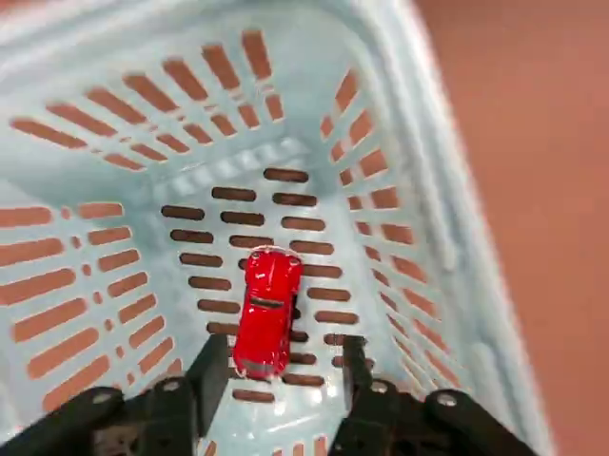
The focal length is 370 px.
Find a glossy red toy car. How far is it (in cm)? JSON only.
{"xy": [269, 313], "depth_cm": 27.8}
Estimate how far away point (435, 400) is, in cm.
9.9
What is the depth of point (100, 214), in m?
0.27
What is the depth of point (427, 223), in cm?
14.7
